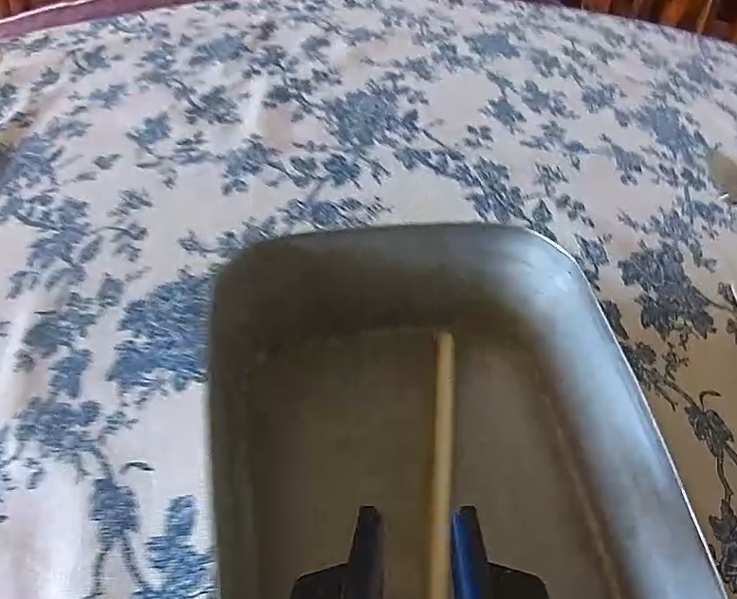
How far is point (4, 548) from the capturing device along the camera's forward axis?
0.538 ft

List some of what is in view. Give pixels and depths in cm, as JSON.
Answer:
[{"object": "grey metal tray", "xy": [620, 381], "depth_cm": 16.1}]

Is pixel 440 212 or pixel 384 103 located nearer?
pixel 440 212

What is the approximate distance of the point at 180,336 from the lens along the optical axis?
0.763 ft

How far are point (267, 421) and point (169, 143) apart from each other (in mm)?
213

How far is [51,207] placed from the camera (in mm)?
292

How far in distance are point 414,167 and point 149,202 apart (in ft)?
0.479

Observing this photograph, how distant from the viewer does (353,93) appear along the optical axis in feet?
1.271

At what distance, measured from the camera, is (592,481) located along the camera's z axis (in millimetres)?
188

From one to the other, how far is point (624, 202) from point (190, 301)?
0.244 meters

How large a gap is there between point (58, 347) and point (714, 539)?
0.907ft

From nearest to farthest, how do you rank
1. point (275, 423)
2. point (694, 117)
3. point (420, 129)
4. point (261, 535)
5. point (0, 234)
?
point (261, 535) < point (275, 423) < point (0, 234) < point (420, 129) < point (694, 117)

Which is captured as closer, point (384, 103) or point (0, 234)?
point (0, 234)

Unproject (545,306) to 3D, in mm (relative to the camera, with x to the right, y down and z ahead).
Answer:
(66, 2, 210)

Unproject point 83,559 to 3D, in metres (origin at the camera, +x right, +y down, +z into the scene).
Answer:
(-0.098, 0.083, 0.164)

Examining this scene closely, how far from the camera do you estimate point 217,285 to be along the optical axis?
0.176 meters

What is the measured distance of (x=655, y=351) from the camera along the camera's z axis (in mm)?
238

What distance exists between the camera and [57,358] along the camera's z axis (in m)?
0.223
